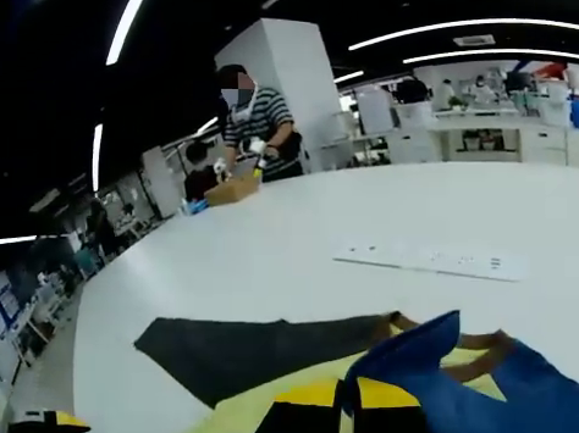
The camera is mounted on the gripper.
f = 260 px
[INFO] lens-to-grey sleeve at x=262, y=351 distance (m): 0.29
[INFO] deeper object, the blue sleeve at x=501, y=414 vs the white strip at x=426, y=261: white strip
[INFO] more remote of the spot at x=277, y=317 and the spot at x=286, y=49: spot at x=286, y=49
